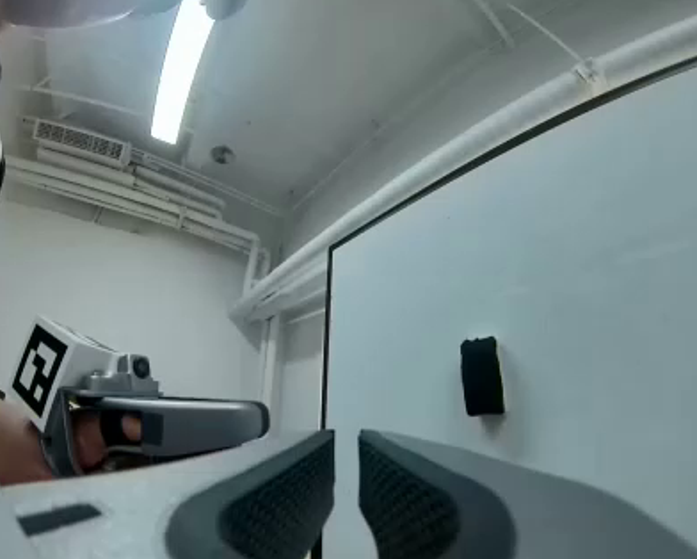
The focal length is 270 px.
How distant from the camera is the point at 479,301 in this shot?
0.40m

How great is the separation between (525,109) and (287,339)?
2.54 m

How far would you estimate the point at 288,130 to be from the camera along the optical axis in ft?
6.78

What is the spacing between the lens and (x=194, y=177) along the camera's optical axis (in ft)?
7.97

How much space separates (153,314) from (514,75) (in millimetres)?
3356

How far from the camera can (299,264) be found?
1.61 metres

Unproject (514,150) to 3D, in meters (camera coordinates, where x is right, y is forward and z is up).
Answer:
(0.288, 0.405, 0.231)

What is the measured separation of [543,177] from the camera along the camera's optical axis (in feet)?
1.17

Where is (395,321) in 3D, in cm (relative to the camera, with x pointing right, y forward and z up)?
(9.5, 53.3, -8.4)

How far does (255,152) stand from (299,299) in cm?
140.0

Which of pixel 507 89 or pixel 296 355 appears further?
pixel 296 355

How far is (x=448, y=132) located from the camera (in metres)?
1.43

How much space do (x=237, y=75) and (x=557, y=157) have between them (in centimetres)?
207.9

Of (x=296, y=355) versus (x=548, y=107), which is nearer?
(x=548, y=107)

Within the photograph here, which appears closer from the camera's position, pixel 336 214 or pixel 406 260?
pixel 406 260

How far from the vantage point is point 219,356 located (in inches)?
101.86

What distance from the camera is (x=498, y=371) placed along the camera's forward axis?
1.054 ft

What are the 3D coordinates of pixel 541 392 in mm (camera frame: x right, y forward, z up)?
(255, 289, -146)

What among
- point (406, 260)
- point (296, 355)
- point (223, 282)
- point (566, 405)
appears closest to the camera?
point (566, 405)

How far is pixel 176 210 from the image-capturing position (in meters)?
2.31

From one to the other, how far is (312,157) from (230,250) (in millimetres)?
1400

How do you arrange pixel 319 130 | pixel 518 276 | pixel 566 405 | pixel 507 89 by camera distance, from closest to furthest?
pixel 566 405
pixel 518 276
pixel 507 89
pixel 319 130

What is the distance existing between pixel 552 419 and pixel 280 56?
216.6 centimetres
